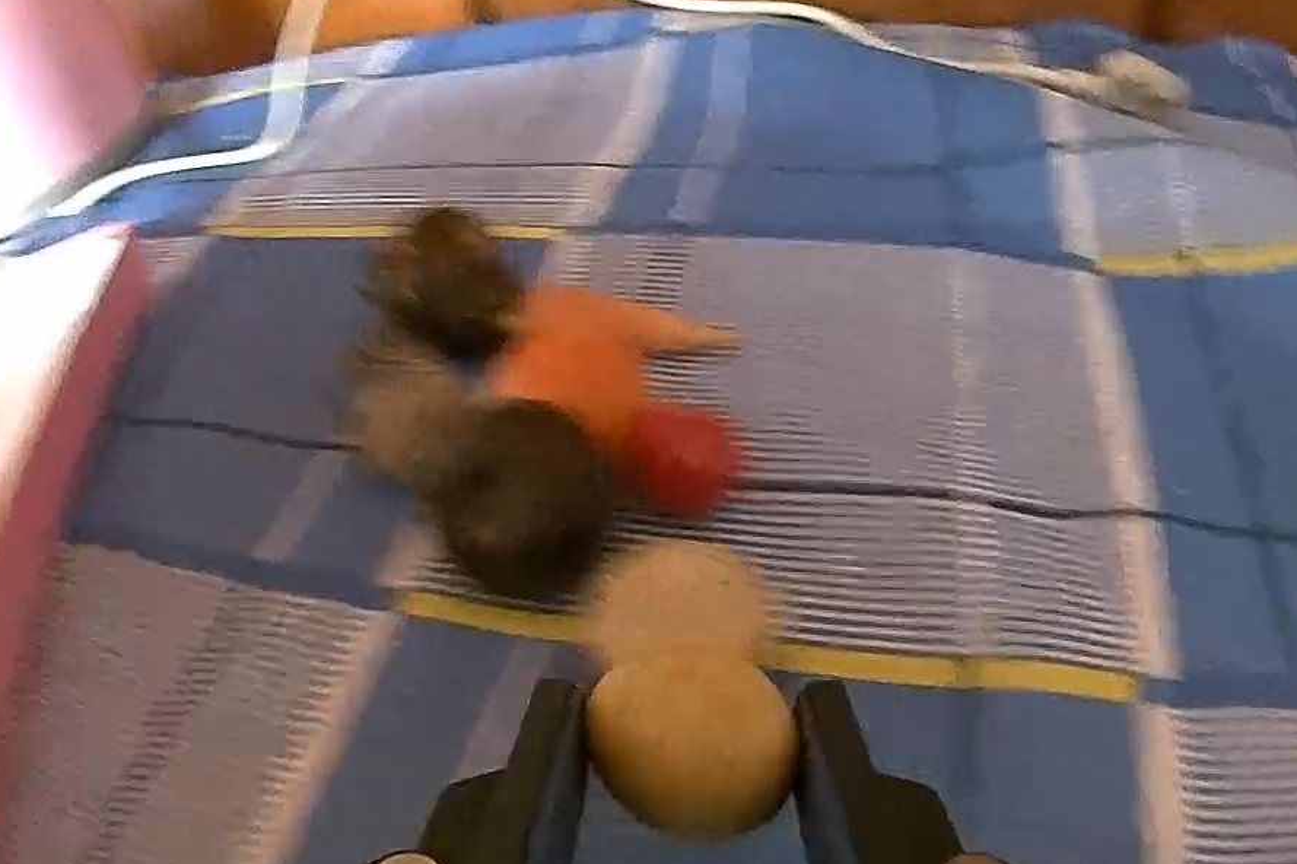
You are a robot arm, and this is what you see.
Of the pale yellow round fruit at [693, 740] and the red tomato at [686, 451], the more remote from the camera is the red tomato.
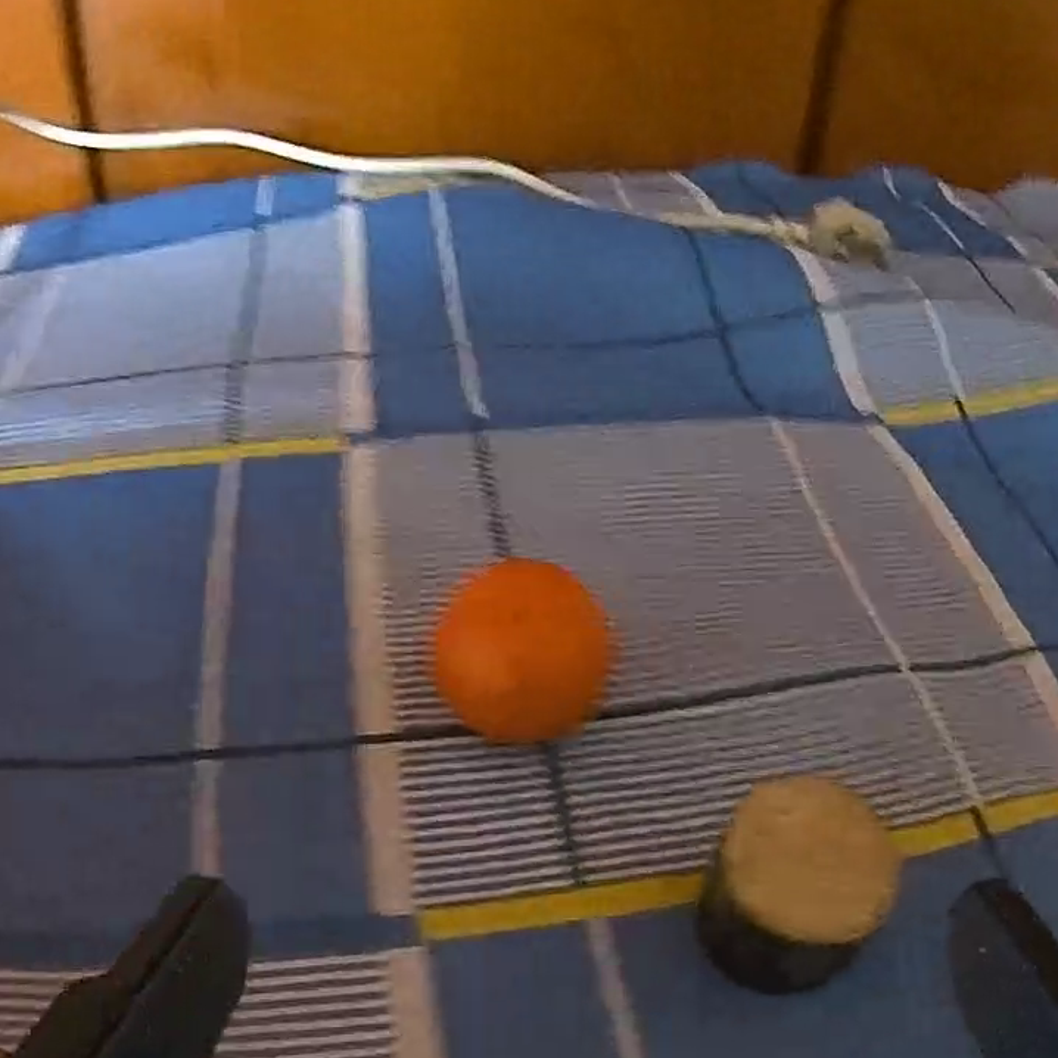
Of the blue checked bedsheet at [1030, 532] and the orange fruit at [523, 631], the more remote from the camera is the blue checked bedsheet.
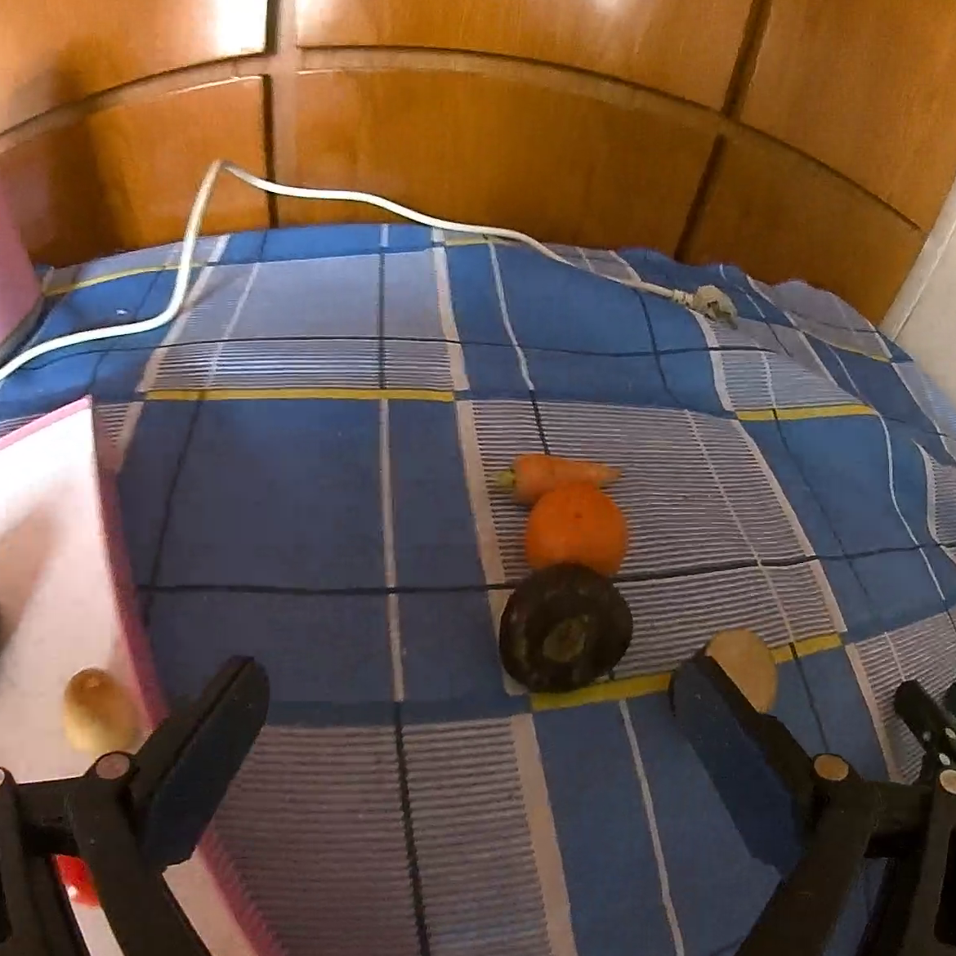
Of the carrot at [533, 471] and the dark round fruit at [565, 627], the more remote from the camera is the carrot.
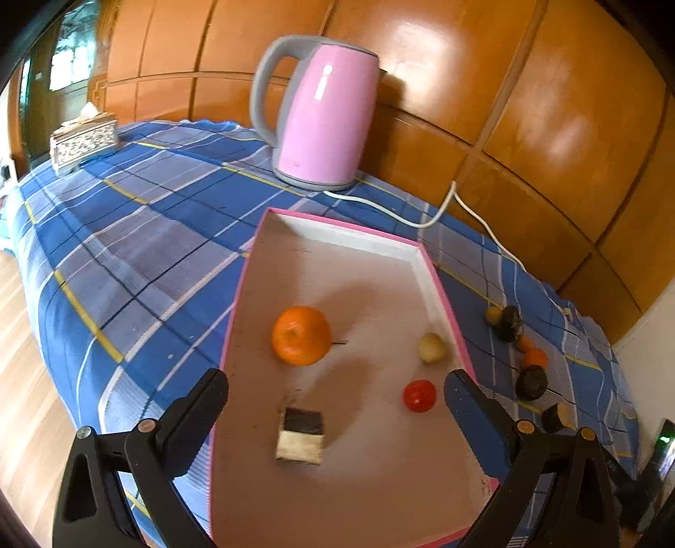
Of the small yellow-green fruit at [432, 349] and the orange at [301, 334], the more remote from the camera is the small yellow-green fruit.
